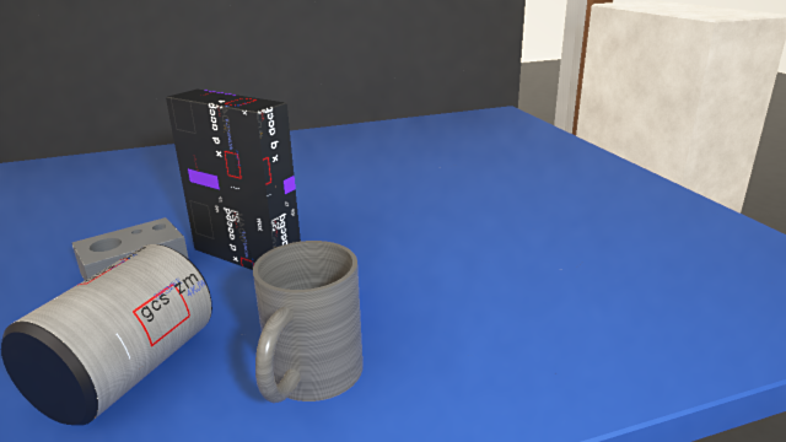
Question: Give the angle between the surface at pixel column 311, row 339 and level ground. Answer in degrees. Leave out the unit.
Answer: 90

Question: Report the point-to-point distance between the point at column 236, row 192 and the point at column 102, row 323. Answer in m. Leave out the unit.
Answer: 0.18

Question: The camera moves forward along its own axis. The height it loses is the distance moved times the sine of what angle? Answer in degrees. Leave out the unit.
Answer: 26

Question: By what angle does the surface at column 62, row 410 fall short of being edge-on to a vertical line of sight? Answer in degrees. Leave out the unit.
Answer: 0

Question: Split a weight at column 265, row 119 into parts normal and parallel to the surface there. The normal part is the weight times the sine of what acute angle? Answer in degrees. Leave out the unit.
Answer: 0

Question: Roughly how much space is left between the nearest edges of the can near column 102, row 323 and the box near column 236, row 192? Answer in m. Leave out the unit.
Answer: 0.09

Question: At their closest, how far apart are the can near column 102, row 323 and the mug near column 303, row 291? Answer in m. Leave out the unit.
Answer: 0.05

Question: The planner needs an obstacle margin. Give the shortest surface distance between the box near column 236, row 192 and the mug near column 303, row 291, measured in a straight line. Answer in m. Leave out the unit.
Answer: 0.09

